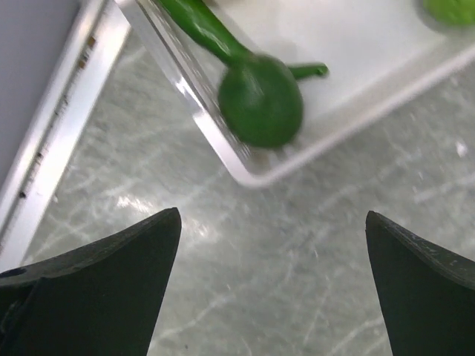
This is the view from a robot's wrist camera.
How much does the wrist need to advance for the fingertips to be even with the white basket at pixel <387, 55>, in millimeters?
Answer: Estimated 196 mm.
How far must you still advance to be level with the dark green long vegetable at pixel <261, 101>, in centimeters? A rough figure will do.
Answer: The dark green long vegetable at pixel <261, 101> is 10 cm ahead.
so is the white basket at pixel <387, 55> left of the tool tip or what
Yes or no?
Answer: no
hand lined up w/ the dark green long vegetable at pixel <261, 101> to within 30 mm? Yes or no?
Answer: yes
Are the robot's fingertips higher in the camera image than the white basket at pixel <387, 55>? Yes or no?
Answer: No.
